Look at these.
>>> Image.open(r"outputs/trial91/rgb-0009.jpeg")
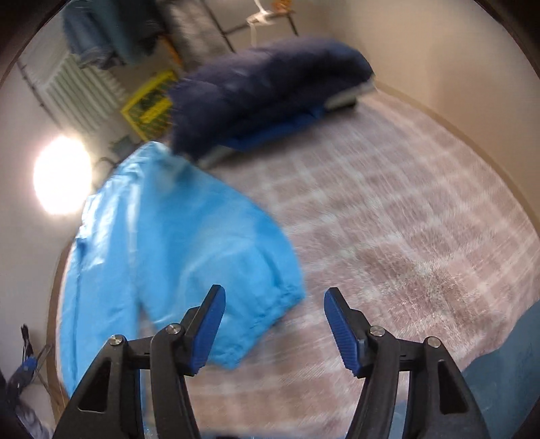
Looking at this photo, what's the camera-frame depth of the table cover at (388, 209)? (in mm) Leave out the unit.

167

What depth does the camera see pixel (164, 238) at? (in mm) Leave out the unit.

247

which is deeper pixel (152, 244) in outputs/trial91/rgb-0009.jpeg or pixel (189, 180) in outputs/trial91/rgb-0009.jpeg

pixel (189, 180) in outputs/trial91/rgb-0009.jpeg

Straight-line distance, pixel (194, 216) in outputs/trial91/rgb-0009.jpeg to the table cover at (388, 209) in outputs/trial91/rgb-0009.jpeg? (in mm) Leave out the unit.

218

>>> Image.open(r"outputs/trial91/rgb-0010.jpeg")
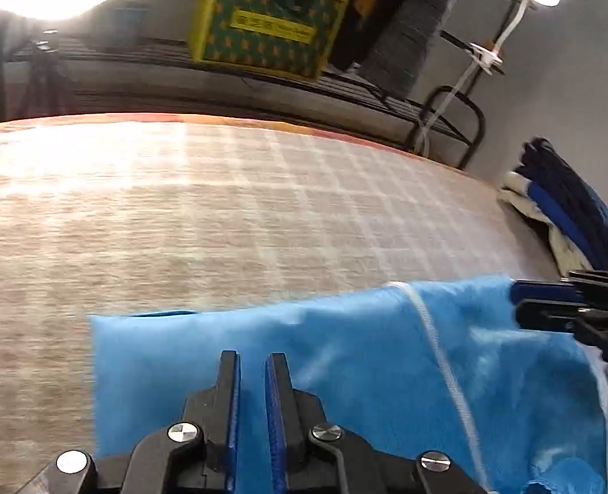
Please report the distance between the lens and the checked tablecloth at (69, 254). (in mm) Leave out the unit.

189

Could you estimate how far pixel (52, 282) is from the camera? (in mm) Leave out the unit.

171

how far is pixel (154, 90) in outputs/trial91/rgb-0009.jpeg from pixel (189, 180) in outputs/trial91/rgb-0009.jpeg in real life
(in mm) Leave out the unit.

893

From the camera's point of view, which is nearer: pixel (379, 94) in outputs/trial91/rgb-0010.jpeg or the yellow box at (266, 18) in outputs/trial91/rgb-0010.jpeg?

yellow box at (266, 18) in outputs/trial91/rgb-0010.jpeg

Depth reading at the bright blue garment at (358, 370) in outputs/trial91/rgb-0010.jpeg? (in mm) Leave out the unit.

166

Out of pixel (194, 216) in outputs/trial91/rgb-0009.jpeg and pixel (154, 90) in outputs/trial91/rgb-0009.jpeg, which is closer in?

pixel (194, 216) in outputs/trial91/rgb-0009.jpeg

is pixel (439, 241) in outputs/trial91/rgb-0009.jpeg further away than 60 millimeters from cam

Yes

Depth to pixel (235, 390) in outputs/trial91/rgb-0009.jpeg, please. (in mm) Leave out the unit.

138

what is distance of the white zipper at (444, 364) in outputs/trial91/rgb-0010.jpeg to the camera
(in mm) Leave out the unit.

187

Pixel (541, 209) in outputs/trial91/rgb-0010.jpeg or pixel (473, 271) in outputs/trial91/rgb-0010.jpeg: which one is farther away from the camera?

pixel (541, 209) in outputs/trial91/rgb-0010.jpeg

